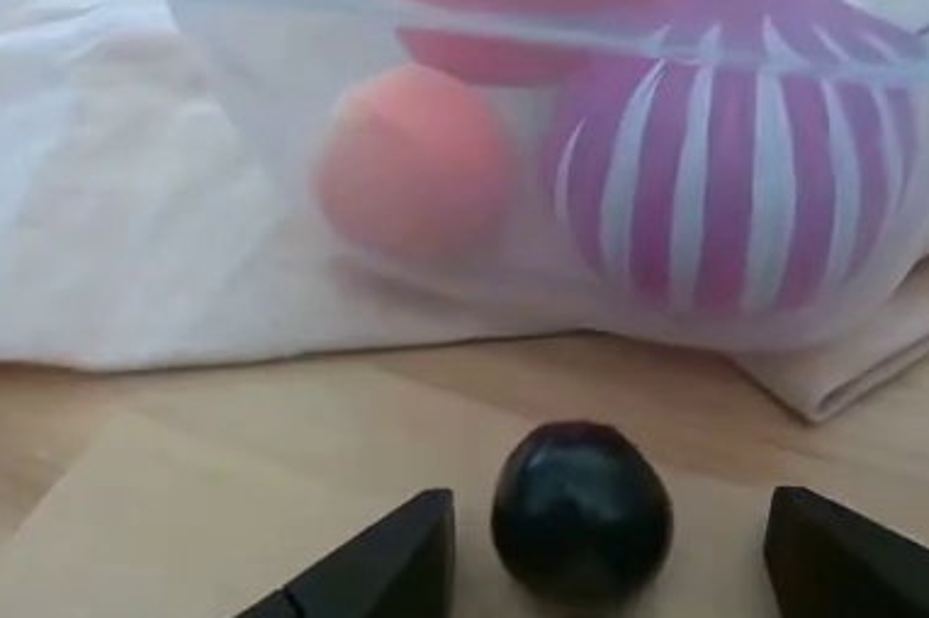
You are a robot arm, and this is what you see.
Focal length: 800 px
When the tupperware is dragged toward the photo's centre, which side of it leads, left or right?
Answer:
Left
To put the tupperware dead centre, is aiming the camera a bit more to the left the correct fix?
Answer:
No
